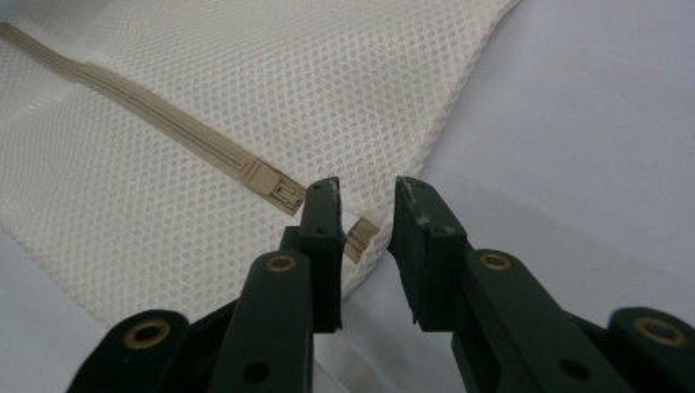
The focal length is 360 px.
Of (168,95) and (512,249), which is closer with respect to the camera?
(512,249)

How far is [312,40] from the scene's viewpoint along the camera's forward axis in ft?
0.52

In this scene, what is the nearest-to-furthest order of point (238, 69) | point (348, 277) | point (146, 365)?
1. point (146, 365)
2. point (348, 277)
3. point (238, 69)

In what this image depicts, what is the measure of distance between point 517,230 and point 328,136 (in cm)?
7.7

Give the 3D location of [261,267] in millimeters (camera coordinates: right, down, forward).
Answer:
(-17, 14, 70)

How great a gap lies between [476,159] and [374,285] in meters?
0.07

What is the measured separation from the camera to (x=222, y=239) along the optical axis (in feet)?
0.41

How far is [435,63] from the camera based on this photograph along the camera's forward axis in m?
0.13

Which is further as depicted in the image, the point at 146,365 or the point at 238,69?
the point at 238,69

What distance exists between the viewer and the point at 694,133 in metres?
0.13

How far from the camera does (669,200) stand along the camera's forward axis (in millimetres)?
119

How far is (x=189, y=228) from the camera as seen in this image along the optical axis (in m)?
0.13

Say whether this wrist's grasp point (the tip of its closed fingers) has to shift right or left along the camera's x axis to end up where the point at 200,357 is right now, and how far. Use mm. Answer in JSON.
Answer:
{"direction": "left", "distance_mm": 34}

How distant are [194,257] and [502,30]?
0.16 metres

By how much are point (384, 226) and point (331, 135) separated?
0.04m

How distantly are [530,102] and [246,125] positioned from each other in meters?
0.12

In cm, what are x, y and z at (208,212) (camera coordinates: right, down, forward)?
(-5.1, 0.6, 13.0)

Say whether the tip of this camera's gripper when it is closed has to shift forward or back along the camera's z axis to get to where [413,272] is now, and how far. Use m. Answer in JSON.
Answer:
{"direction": "back", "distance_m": 0.029}

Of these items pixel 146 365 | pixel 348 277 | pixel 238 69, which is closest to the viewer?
pixel 146 365

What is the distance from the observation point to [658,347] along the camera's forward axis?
5.1cm

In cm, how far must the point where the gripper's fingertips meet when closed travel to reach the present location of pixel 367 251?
1.3

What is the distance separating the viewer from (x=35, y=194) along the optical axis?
0.16 m

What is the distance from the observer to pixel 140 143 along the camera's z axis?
0.15 metres

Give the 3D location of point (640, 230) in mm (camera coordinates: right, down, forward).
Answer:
(98, 11, 118)

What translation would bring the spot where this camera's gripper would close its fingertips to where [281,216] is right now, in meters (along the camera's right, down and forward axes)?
(-0.032, 0.001, 0.013)
